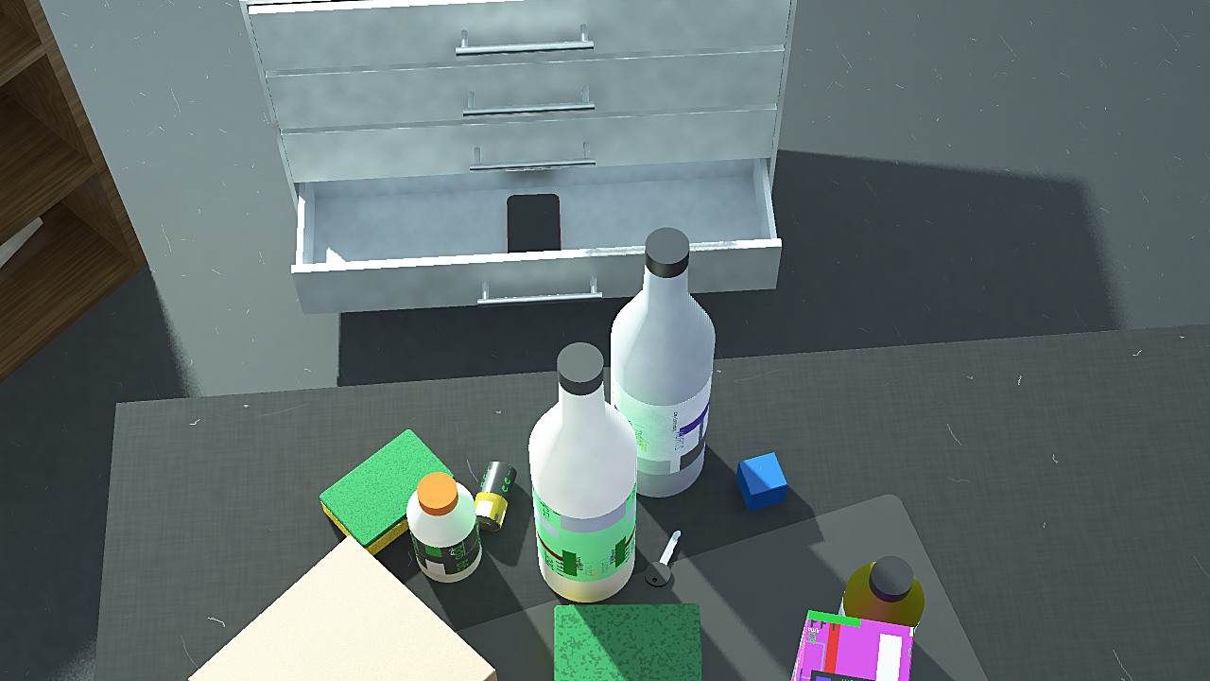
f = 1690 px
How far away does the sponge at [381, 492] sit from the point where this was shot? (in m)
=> 1.34 metres
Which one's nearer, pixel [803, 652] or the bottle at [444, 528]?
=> pixel [803, 652]
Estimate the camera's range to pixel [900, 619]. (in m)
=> 1.20 metres
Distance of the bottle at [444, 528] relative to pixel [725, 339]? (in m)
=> 1.13 metres
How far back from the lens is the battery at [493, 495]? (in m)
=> 1.34 metres
